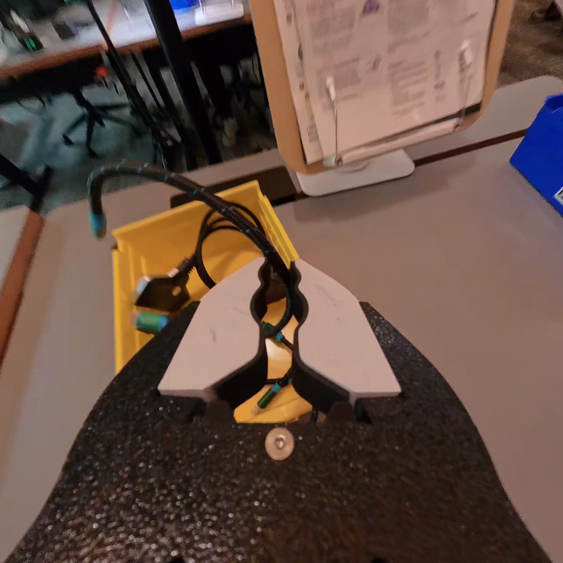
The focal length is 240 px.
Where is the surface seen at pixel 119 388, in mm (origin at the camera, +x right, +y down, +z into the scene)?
(-43, 29, 63)

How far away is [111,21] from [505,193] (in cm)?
188.5

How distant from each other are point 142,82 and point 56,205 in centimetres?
168.2

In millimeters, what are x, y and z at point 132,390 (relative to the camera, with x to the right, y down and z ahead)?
(-39, 29, 62)

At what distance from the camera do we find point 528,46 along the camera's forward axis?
2047mm

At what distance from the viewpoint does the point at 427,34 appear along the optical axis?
30.2 centimetres

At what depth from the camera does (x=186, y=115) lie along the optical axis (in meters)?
2.100

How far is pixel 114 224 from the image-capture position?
480mm

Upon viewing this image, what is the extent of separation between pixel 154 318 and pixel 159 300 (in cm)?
4.0

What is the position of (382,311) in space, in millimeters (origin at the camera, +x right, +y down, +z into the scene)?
(144, 43, 337)

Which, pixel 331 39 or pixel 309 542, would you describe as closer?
pixel 309 542

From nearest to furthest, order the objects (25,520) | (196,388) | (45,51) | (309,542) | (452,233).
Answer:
(309,542), (196,388), (25,520), (452,233), (45,51)

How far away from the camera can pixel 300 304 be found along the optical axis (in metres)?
0.098

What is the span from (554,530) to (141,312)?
0.465 m

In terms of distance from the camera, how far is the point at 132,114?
2.131 metres

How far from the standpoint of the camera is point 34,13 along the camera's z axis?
1.350 metres

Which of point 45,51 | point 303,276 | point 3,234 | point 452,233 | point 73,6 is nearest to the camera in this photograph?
point 303,276

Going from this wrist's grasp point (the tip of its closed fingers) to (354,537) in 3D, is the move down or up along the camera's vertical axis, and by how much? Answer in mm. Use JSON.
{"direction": "down", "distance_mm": 52}

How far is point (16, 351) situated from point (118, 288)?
0.256 m

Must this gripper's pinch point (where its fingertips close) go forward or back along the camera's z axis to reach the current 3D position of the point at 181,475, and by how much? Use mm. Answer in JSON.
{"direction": "back", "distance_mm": 99}

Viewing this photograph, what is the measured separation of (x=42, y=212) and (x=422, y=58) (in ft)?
7.544

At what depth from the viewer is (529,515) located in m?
0.225

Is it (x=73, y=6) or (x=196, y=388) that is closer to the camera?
(x=196, y=388)

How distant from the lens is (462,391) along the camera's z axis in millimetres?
279

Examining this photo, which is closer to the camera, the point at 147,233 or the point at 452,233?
the point at 147,233

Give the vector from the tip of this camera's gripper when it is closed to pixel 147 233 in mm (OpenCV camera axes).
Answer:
(-190, -57, 193)

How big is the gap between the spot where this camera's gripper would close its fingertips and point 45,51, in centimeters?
170.1
